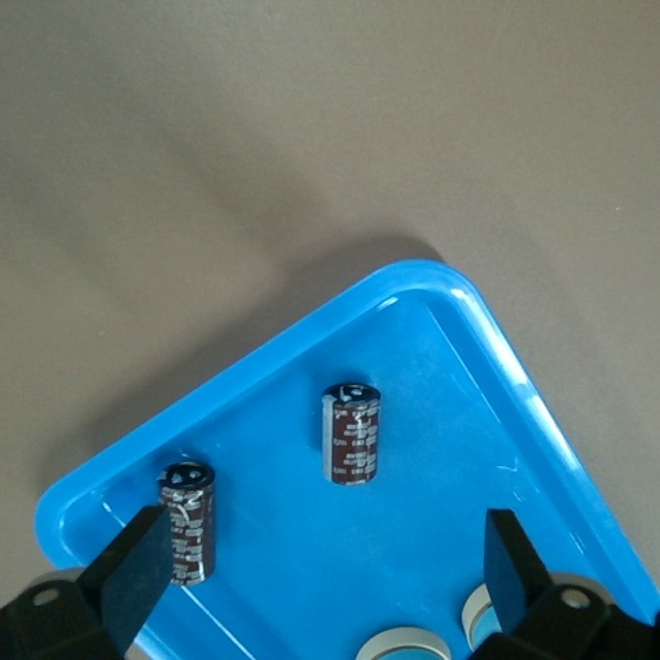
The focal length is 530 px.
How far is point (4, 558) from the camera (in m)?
0.313
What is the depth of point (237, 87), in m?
0.245
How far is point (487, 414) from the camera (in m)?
0.298
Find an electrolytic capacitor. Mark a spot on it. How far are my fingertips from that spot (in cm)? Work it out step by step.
Where the fingertips would meet: pixel (328, 537), depth ≈ 16.4 cm
Electrolytic capacitor: pixel (184, 481), depth ≈ 27.8 cm
Forward = object depth - fingertip depth = 27.8 - 16.4 = 11.4 cm
Right of the fingertips ≈ -8.2 cm
Down from the fingertips ≈ 1.4 cm
Total distance = √(forward² + right² + down²) = √(11.4² + (-8.2)² + 1.4²) = 14.1 cm
